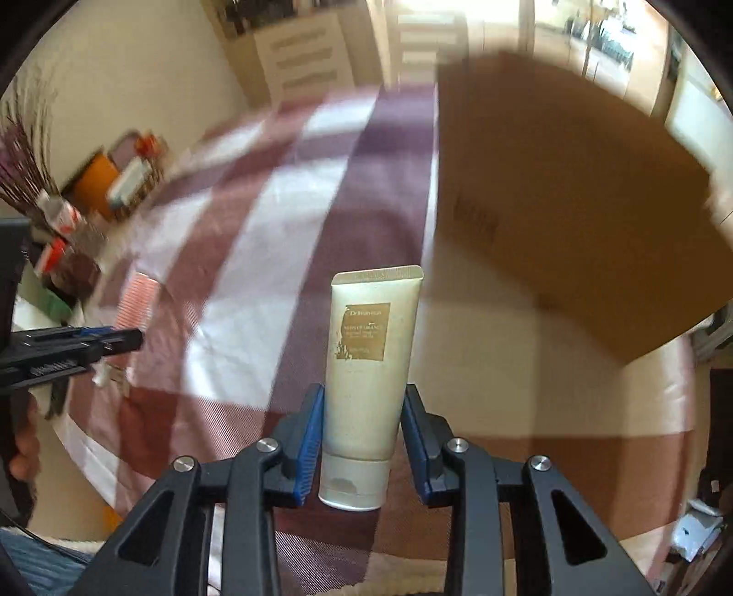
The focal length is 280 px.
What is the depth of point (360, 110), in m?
0.40
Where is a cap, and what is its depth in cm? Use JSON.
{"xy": [355, 486], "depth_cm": 9.5}
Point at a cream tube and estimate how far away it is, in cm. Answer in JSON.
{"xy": [370, 362], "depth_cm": 10.0}
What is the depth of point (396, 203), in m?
0.29
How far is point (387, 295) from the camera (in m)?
0.10
